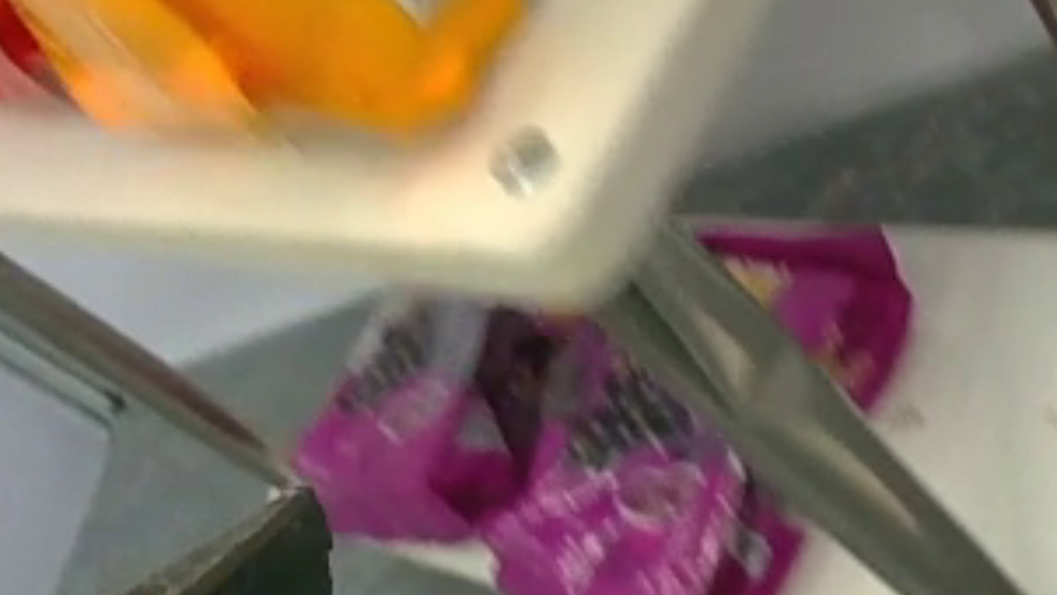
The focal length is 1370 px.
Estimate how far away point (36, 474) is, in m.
1.028
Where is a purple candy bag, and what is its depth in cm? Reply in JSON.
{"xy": [407, 456], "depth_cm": 56.6}
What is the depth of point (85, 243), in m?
0.344
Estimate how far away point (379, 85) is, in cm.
23.9
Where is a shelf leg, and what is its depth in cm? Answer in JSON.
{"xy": [687, 320], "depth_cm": 26.0}
